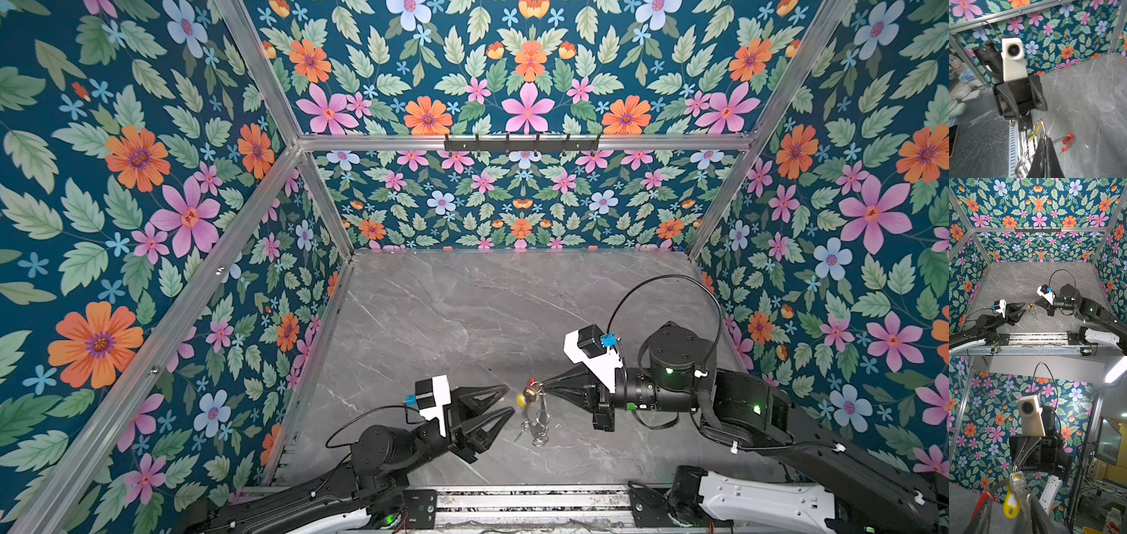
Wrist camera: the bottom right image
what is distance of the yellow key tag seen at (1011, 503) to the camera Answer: About 4.8 inches.
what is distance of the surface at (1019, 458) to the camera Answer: About 6.0 inches.
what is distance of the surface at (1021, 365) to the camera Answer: About 34.2 inches.
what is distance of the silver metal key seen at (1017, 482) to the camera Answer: About 5.0 inches.
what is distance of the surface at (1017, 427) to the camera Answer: About 30.0 inches.
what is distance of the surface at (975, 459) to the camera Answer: About 28.6 inches.
